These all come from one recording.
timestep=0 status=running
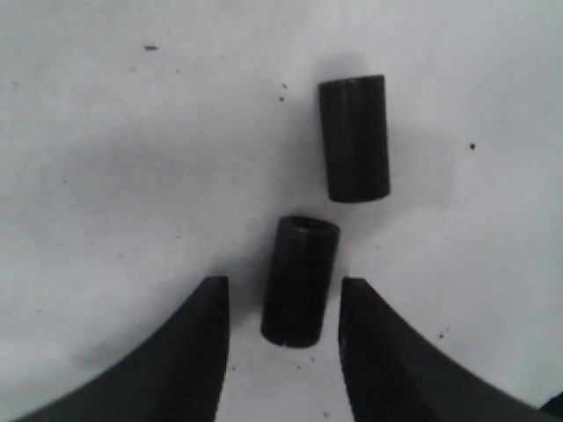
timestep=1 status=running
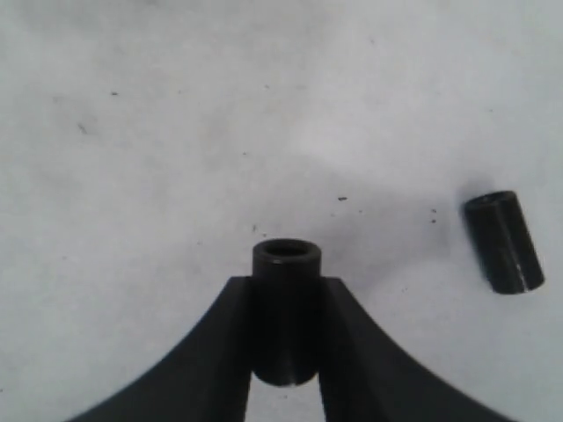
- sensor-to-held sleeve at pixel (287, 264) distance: 10.5cm
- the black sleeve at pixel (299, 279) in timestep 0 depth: 11.7cm
